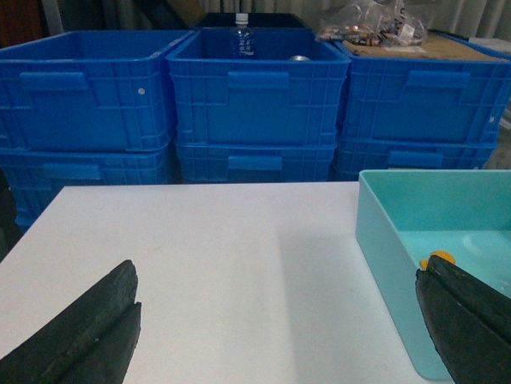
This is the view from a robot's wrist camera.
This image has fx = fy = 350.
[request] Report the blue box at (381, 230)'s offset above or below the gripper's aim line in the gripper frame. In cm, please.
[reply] The gripper should go 17.3 centimeters down.
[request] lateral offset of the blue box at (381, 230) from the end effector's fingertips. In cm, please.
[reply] 13.9 centimeters right, more or less.
